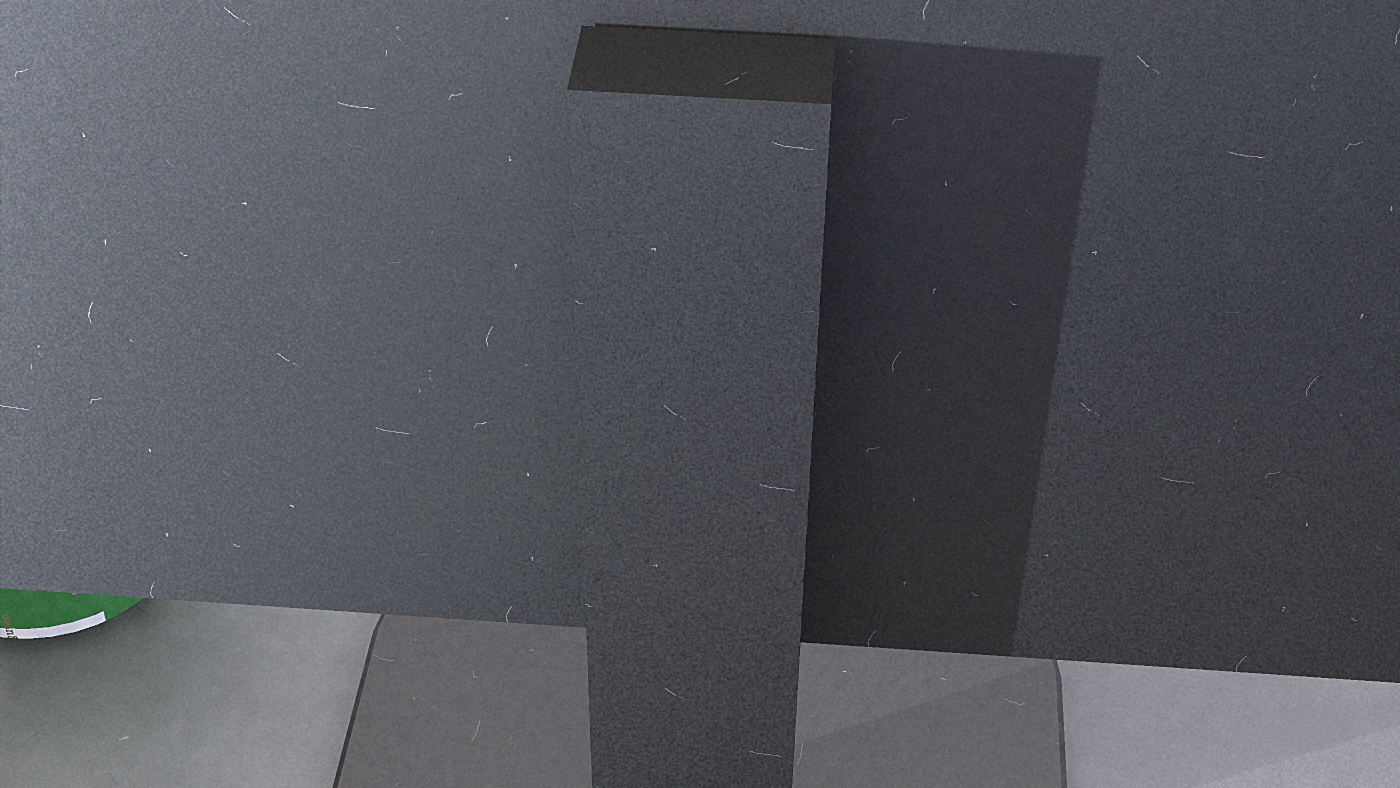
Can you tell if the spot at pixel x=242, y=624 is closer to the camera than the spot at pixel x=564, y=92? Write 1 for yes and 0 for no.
0

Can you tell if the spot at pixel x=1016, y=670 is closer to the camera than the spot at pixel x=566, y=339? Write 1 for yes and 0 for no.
0

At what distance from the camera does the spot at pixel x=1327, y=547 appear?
Roughly 56.8 centimeters.

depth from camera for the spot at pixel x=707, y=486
Somewhere near 53.5 centimeters.

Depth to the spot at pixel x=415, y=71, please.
49.4 centimeters from the camera.

